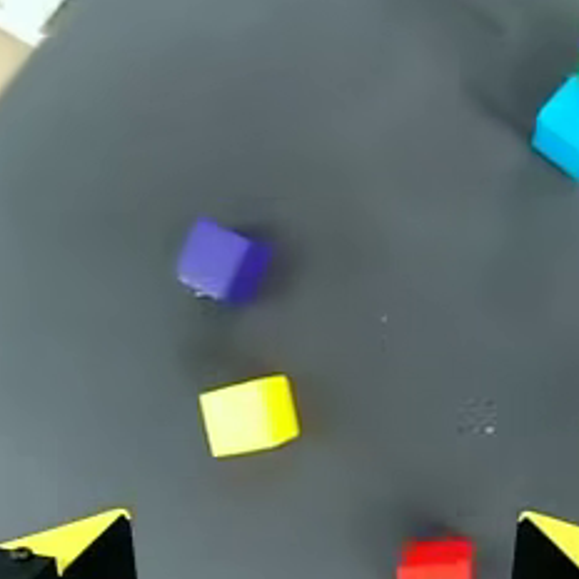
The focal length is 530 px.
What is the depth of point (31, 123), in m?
0.32
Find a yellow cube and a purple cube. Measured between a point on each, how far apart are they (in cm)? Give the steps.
Yellow cube: at (250, 415), depth ≈ 22.9 cm
Purple cube: at (218, 258), depth ≈ 23.7 cm
Offset across the image ≈ 7.2 cm
Depth offset = 23.7 − 22.9 = 0.8 cm
Total distance = √(offset across the image² + depth offset²) = √(7.2² + 0.8²) = 7.2 cm
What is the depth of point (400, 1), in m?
0.24
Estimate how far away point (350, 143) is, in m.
0.25
